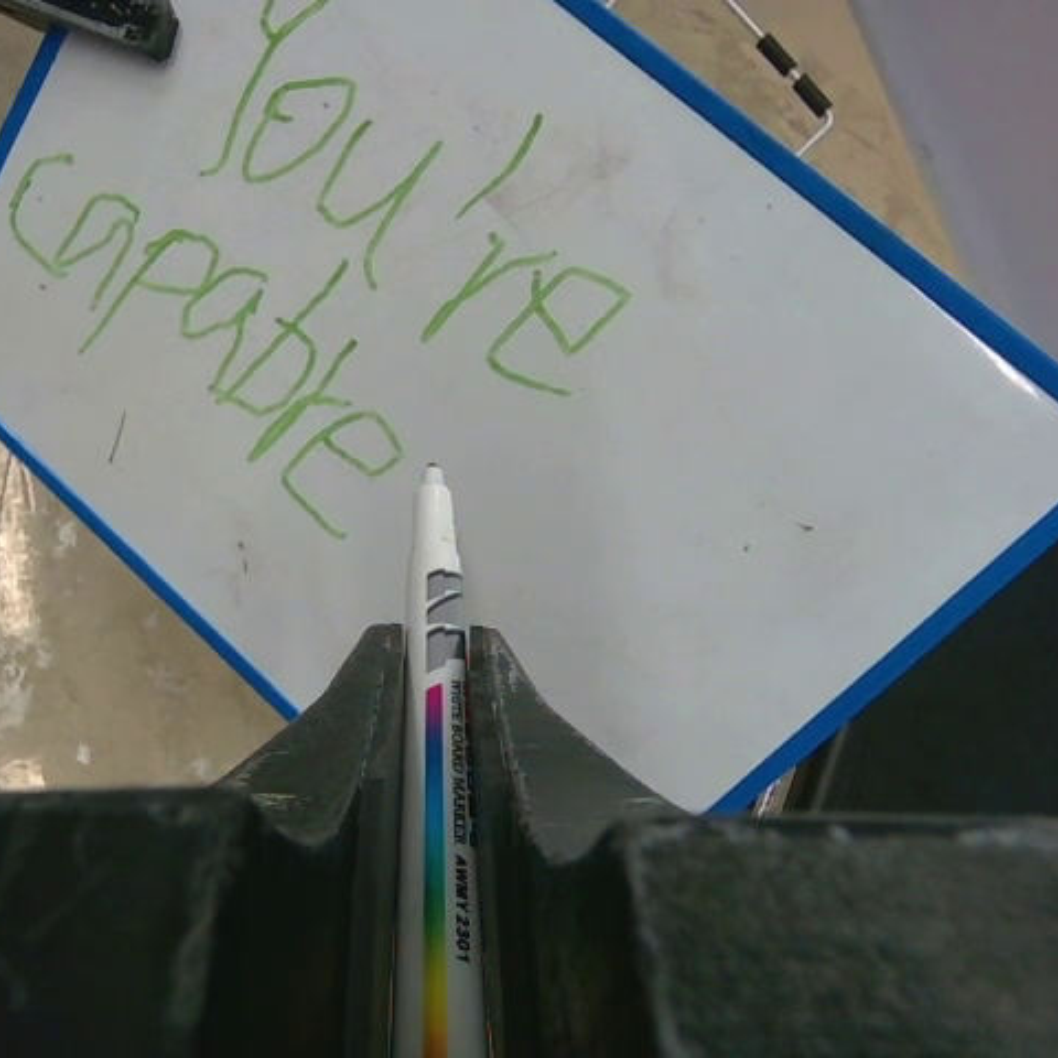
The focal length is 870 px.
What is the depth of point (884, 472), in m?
0.202
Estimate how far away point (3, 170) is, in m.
0.257
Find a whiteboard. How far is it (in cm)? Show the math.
Location: (314, 258)
Opposite edges: (46, 42), (869, 696)
Apparent span = √((869 - 46)² + (696 - 42)²) = 1051 px
Physical span ≈ 28.4 cm
Depth = focal length · physical span / apparent span = 870 · 28.4 / 1051 = 23.5 cm
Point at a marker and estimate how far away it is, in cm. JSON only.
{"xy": [437, 942], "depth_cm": 9.1}
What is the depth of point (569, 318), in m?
0.217
